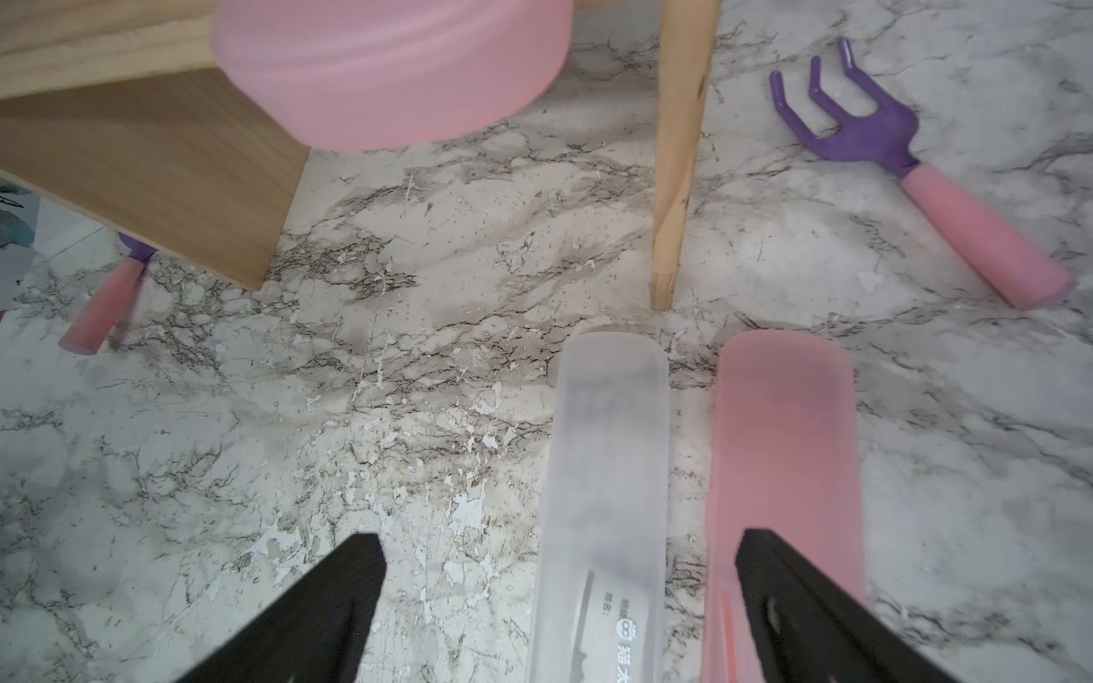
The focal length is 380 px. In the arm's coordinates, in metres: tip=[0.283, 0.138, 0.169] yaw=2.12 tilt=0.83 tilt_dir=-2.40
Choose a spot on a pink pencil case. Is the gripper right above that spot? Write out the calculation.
Pink pencil case: at (785, 425)
Going straight down, the gripper lands at: (603, 514)
Offset right in the picture ≈ 0.114 m
Offset up in the picture ≈ 0.050 m
Picture right, in the arm's axes = (cos(yaw), sin(yaw)) = (cos(2.12), sin(2.12)) = (-0.522, 0.853)
Picture up, in the arm's axes = (-sin(yaw), cos(yaw)) = (-0.853, -0.522)
Move = offset right · picture right + offset up · picture up = 0.114 · (-0.522, 0.853) + 0.050 · (-0.853, -0.522) = (-0.102, 0.071) m
Goal = tip + move = (0.283, 0.138) + (-0.102, 0.071) = (0.181, 0.209) m
Length of the move = √((-0.102)² + 0.071²) = 0.124 m
Lined up (within 0.02 m)? 0.124 ≥ 0.02, so no
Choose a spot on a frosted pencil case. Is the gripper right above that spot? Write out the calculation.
Frosted pencil case: at (604, 472)
Going straight down, the gripper lands at: (603, 514)
Offset right in the picture ≈ 0.001 m
Offset up in the picture ≈ 0.025 m
Picture right, in the arm's axes = (cos(yaw), sin(yaw)) = (cos(2.12), sin(2.12)) = (-0.522, 0.853)
Picture up, in the arm's axes = (-sin(yaw), cos(yaw)) = (-0.853, -0.522)
Move = offset right · picture right + offset up · picture up = 0.001 · (-0.522, 0.853) + 0.025 · (-0.853, -0.522) = (-0.022, -0.012) m
Goal = tip + move = (0.283, 0.138) + (-0.022, -0.012) = (0.261, 0.126) m
Length of the move = √((-0.022)² + (-0.012)²) = 0.025 m
Lined up (within 0.02 m)? 0.025 ≥ 0.02, so no
